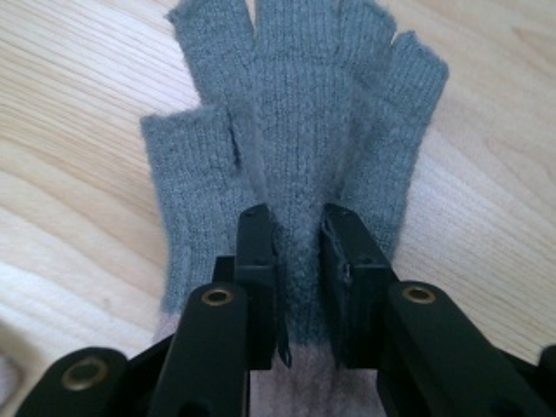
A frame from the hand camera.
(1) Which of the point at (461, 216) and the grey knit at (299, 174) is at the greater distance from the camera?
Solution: the point at (461, 216)
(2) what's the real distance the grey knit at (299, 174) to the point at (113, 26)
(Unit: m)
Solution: 0.124 meters
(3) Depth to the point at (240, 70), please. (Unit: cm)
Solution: 14.7 centimeters
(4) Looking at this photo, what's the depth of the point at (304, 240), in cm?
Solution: 10.4 centimeters
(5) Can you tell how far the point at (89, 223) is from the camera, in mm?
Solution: 153 millimeters
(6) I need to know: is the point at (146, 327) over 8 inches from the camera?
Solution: no
